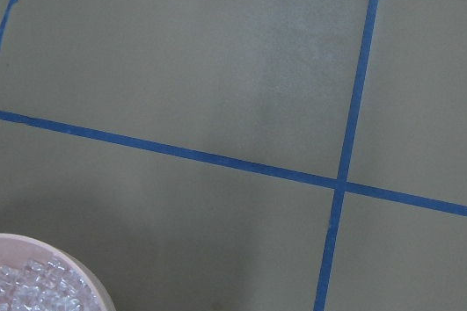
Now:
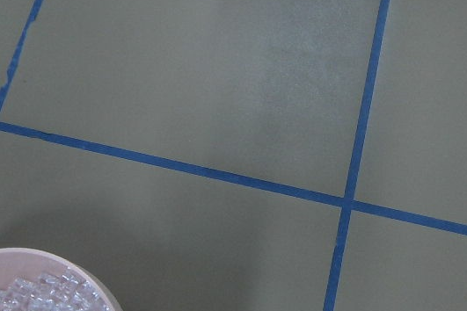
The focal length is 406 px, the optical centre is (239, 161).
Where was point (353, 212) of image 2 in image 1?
[346, 193]
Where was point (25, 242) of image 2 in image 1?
[11, 230]
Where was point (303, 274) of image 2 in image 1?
[296, 257]
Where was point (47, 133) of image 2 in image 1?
[31, 117]
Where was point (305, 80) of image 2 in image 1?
[296, 59]
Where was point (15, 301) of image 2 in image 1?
[0, 289]
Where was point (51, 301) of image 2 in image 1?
[37, 289]
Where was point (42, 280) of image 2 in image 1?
[28, 267]
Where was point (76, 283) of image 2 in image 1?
[63, 269]
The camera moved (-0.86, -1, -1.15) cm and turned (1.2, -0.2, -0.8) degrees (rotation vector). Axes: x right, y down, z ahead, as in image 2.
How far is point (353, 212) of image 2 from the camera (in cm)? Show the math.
In image 1: (346, 193)
Lens distortion: small
With the camera's turn undone = (346, 193) rotated by (-1.2, 0.2, 0.8) degrees = (347, 203)
Shift in y = 203 - 212 = -9 px, too small to triangulate
Depth ~ 41.9 cm
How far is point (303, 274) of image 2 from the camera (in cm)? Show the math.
In image 1: (296, 257)
Lens distortion: small
With the camera's turn undone = (296, 257) rotated by (-1.2, 0.2, 0.8) degrees = (296, 267)
Shift in x = 296 - 303 = -7 px, too small to triangulate
Depth ~ 40.7 cm
